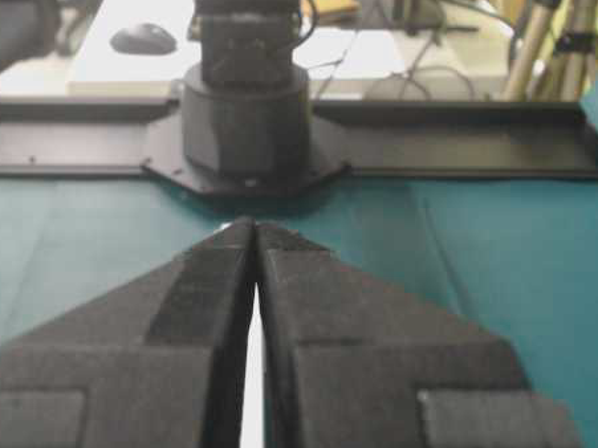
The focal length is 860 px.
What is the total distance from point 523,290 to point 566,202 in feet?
0.514

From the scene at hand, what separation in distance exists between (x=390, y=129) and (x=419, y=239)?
0.689 ft

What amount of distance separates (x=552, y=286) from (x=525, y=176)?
0.569 ft

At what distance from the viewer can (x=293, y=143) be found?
705mm

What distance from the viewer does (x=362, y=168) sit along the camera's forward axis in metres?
0.772

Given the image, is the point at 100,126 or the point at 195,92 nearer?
the point at 195,92

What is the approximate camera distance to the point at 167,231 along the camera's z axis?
0.671m

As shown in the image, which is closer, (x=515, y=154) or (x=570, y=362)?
(x=570, y=362)

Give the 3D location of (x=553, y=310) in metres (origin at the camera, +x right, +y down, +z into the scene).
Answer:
(0.177, 0.061, 0.615)

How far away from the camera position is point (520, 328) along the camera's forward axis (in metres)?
0.595

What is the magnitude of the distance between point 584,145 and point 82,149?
48.7cm

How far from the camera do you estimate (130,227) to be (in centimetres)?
67.2

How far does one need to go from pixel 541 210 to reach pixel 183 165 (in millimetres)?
305

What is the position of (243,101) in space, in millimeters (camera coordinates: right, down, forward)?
(-43, -95, 661)

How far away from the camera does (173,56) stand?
121.5cm

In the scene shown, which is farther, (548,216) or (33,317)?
(548,216)

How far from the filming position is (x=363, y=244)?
67.0 centimetres

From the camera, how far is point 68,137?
0.812m

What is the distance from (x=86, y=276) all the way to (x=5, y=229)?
0.095 meters

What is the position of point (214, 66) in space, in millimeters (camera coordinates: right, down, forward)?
(-64, -119, 647)

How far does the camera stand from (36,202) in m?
0.697
